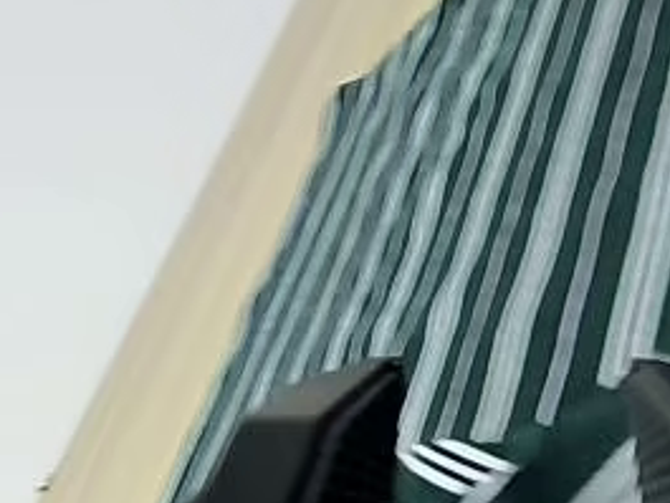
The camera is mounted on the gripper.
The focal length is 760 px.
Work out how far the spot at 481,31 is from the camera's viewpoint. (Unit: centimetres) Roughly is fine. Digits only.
28

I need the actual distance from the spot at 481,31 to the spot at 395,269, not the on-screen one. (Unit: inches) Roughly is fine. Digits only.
4

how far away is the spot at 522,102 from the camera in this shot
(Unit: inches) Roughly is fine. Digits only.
9

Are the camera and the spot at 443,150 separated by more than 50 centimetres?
No

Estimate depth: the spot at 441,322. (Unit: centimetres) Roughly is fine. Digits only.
21

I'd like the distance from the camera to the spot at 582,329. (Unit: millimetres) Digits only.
153

